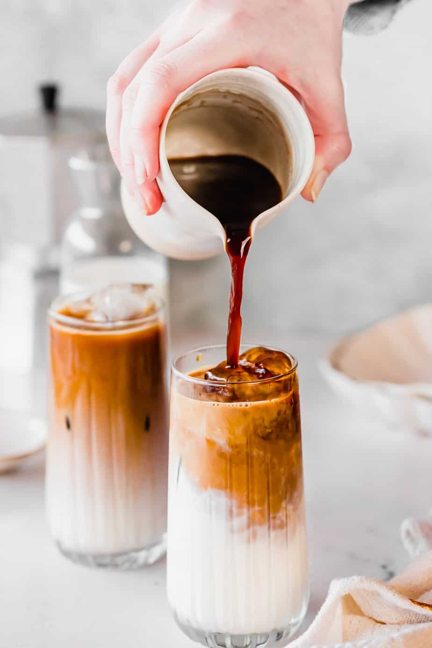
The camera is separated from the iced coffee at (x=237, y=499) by 58.0 cm.
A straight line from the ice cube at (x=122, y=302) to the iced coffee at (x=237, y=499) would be 13.6 cm long.
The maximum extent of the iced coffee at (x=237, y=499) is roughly 13.8 cm.
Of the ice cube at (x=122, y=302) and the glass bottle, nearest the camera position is the ice cube.
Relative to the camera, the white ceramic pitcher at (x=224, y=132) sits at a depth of 65.1 cm.
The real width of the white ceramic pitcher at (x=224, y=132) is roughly 7.5 cm.
